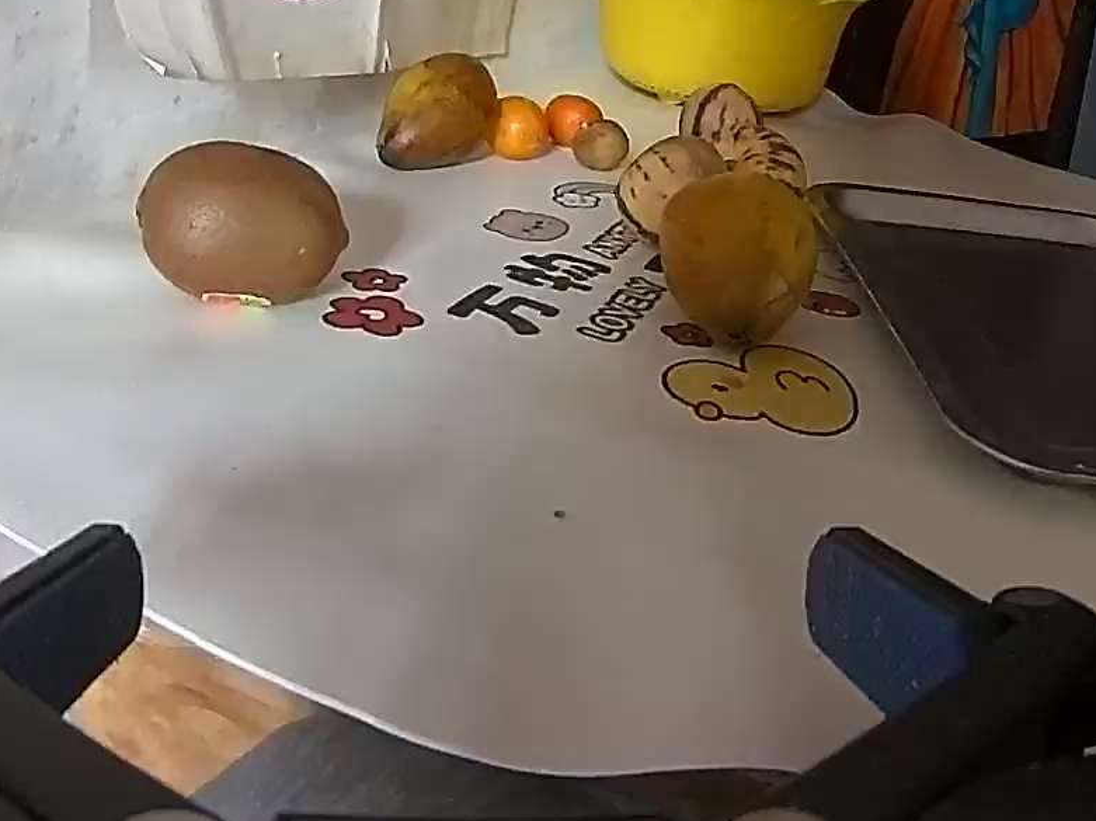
Which way the tray at (1061, 338) moves to reach the yellow bowl at (678, 34), left or right in the image: left.
If the kiwi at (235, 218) were picked up and set down at the tray at (1061, 338), it would have traveled across the image to the right.
the depth move for the yellow bowl at (678, 34) to reach the tray at (1061, 338), relative to the camera, is closer
The vertical direction in the picture that takes the yellow bowl at (678, 34) to the kiwi is down.
In terms of distance from the viewer, the yellow bowl at (678, 34) is, compared with the kiwi, farther.
In image terms, the vertical direction the yellow bowl at (678, 34) must move to reach the tray at (1061, 338) is down.
